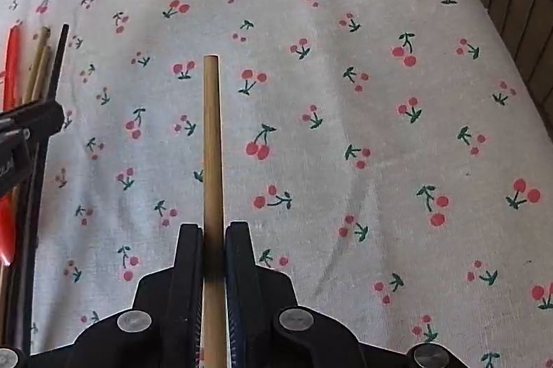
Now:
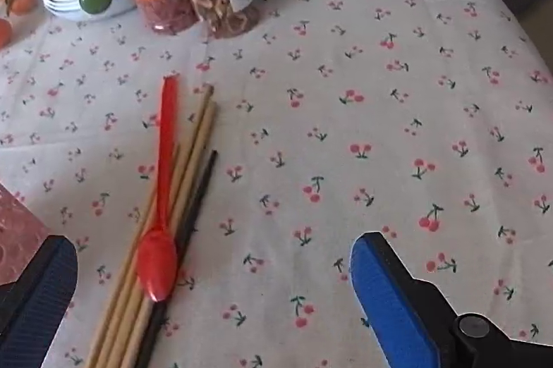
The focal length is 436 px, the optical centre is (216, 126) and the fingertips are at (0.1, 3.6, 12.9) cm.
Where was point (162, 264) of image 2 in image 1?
[5, 230]
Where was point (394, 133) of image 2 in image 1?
[221, 42]
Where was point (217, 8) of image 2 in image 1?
out of view
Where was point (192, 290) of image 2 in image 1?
[38, 249]
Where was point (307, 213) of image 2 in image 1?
[129, 153]
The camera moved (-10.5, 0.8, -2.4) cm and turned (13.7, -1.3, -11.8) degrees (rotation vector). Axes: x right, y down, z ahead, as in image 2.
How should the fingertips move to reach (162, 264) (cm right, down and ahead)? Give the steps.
Same point in image 1: (5, 230)
Lens distortion: too large to triangulate
Estimated depth ≈ 23.9 cm
Right of the camera ≈ -3.1 cm
Down from the camera ≈ 7.9 cm
From the fingertips = (right, down, depth) - fingertips = (-3.1, 7.9, 23.9) - (0.1, 3.6, 12.9) = (-3.2, 4.3, 11.0) cm
Between the fingers? no
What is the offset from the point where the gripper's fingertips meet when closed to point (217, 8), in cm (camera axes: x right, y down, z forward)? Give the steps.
Same point in image 1: out of view, so can't triangulate
Estimated depth ≈ 35.1 cm
Right of the camera ≈ 0.1 cm
Down from the camera ≈ -9.8 cm
From the fingertips = (right, down, depth) - fingertips = (0.1, -9.8, 35.1) - (0.1, 3.6, 12.9) = (0.0, -13.4, 22.2) cm
Between the fingers? no
